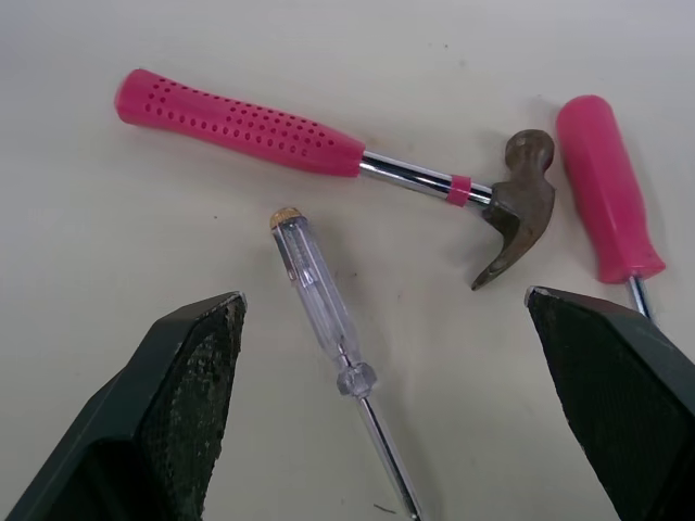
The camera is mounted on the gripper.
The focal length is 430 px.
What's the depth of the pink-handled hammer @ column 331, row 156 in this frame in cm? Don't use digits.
Sixteen centimetres.

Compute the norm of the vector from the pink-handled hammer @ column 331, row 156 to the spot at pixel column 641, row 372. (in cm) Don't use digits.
Twelve centimetres.

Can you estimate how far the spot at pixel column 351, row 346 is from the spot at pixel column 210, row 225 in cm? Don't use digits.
Six centimetres.

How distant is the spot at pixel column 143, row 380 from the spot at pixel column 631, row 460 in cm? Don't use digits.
Seven centimetres.

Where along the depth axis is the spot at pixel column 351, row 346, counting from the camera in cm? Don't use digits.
Thirteen centimetres.

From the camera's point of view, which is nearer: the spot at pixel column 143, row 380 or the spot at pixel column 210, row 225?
The spot at pixel column 143, row 380.

